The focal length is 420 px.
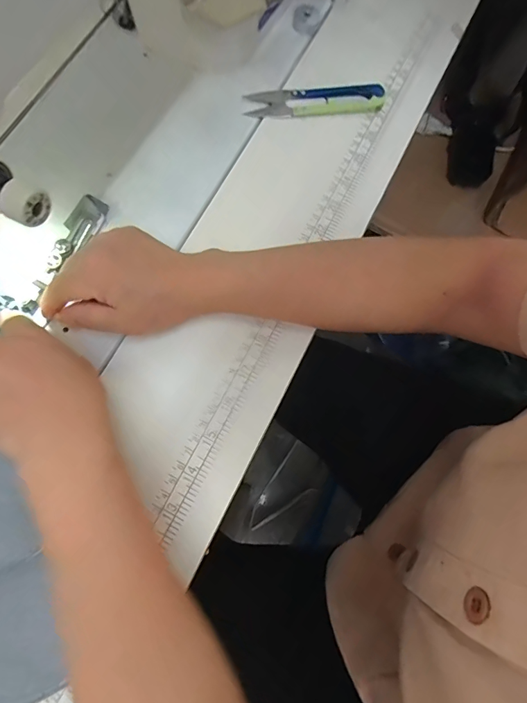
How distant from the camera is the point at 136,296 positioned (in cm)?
26.0

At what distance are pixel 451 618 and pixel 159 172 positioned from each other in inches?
13.95

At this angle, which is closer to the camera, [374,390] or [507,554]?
[507,554]

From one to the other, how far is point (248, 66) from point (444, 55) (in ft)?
0.597

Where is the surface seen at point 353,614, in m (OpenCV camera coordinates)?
(0.083, 0.243, 0.385)

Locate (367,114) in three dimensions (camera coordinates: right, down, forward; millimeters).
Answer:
(90, -205, 360)

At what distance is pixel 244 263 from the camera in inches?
11.02

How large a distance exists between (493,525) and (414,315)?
0.132 m

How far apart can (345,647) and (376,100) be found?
0.483 meters

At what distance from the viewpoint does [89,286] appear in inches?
10.07

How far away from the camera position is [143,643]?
0.179 m

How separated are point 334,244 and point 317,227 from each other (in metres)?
0.048

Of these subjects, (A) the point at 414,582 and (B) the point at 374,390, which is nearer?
(A) the point at 414,582

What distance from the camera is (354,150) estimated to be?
0.353 meters

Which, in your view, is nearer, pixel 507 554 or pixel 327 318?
pixel 507 554

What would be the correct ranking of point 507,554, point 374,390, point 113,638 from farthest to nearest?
point 374,390, point 507,554, point 113,638

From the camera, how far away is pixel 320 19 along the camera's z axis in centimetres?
38.6

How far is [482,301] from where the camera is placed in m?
0.264

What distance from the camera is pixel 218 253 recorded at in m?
0.290

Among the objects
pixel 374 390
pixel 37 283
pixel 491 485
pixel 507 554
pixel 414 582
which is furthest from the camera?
pixel 374 390

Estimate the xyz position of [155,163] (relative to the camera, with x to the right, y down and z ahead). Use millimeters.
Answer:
(-88, -153, 340)

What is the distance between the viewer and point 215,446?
0.928ft

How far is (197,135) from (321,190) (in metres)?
0.117
